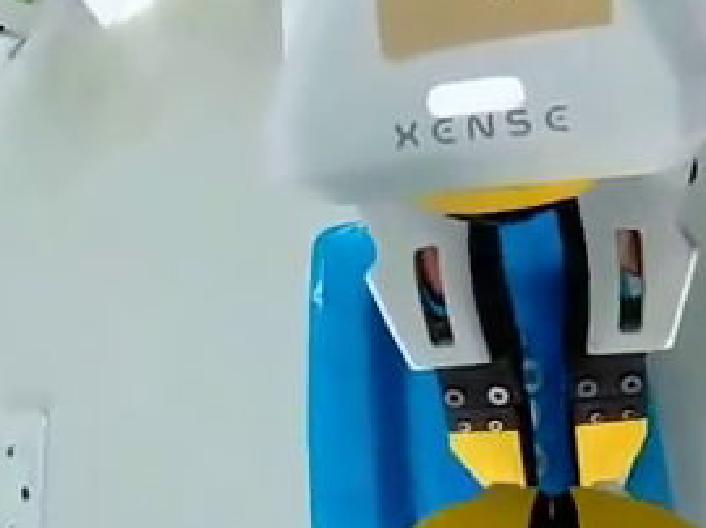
Input: By how much does the camera's distance to pixel x=202, y=521 exceed its distance to pixel x=490, y=477 in cm?
Output: 9.4 centimetres
Input: Compare the depth of pixel x=388, y=226 and pixel x=401, y=477; which is closer to the camera?
Output: pixel x=388, y=226
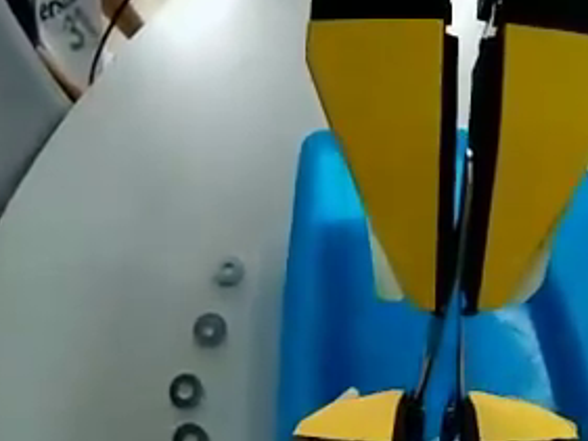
Input: By how much does the camera's distance to pixel x=243, y=322 exceed its distance to the tweezers at x=461, y=233 in cm?
Output: 12.1 centimetres
Input: Compare the depth of pixel x=526, y=57 and pixel x=273, y=124; which is closer to the camera?
Output: pixel x=526, y=57
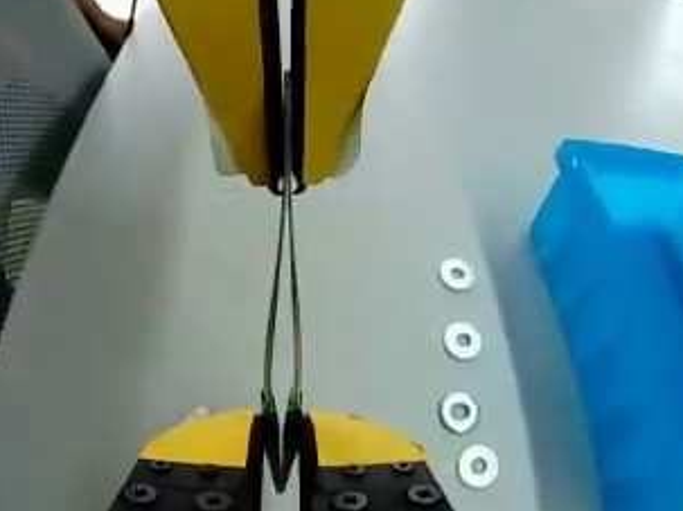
Input: By how much does the camera's distance to pixel x=120, y=325 exceed its distance to pixel x=240, y=169 in cm?
Output: 8.5 centimetres
Input: Compare the depth of the washers at x=463, y=343 and pixel x=116, y=93; which is closer to the camera?
Output: the washers at x=463, y=343
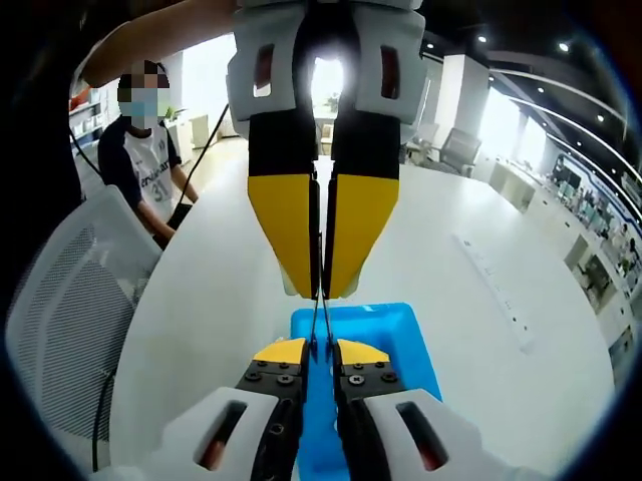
Input: By how much does the camera's distance to the seated person at x=151, y=150 exceed its distance to pixel x=220, y=381 in cm?
Output: 36.7 centimetres
Input: Compare the depth of the container at x=401, y=342 and pixel x=173, y=111; which is closer to the camera?
Output: the container at x=401, y=342
